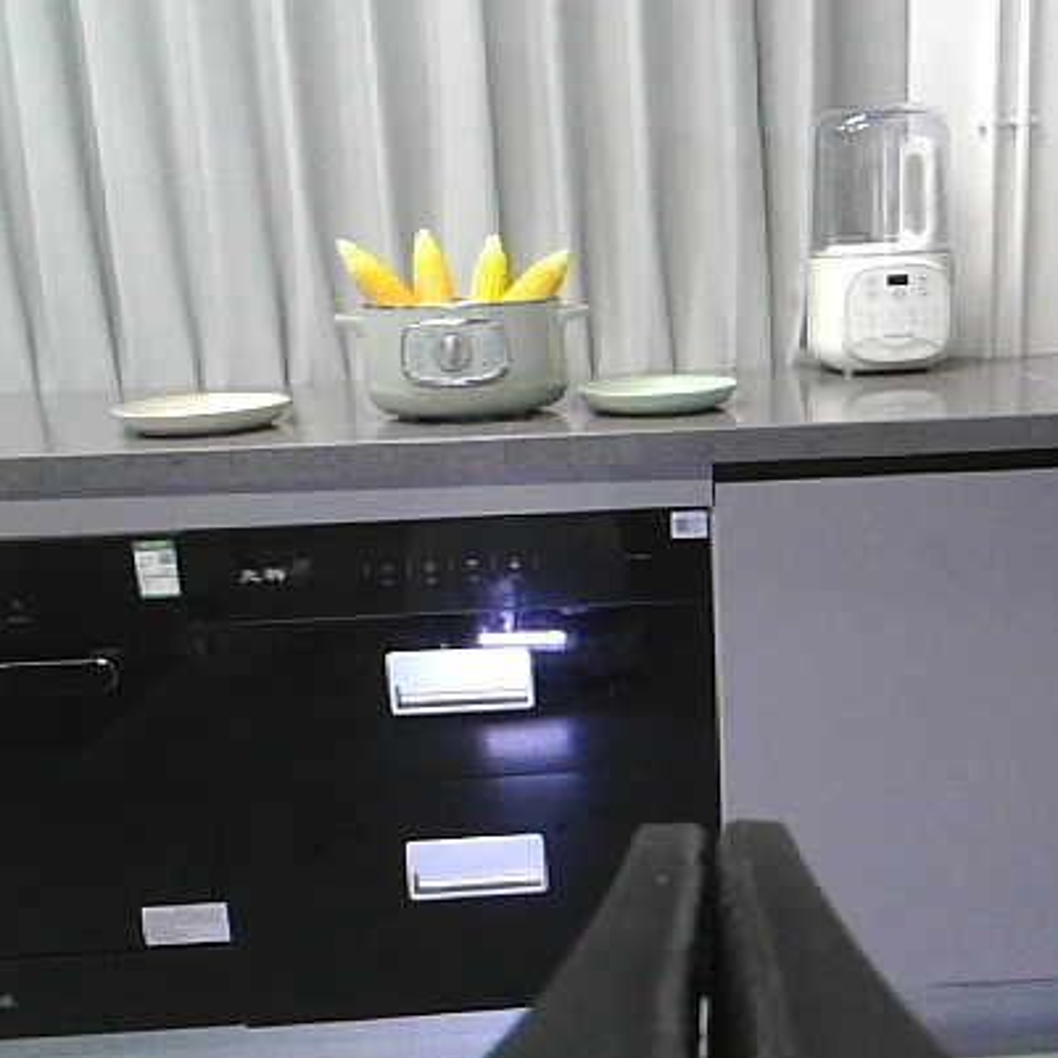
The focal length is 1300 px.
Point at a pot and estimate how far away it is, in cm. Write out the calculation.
Position in the image: (436, 357)
Endpoints: (461, 304), (466, 415)
Size in pixels = √((466 - 461)² + (415 - 304)²) = 111 px
Physical size ≈ 12.4 cm
Depth = focal length × physical size / size in pixels = 1300 × 12.4 / 111 = 145.2 cm
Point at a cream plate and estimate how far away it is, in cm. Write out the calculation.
Position in the image: (653, 394)
Endpoints: (581, 394), (729, 394)
Size in pixels = 729 - 581 = 148 px
Physical size ≈ 17.7 cm
Depth = focal length × physical size / size in pixels = 1300 × 17.7 / 148 = 155.5 cm
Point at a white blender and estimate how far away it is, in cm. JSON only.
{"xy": [882, 244], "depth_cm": 185.5}
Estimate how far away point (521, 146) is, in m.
1.97
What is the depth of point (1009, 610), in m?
1.51
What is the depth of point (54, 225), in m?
1.93
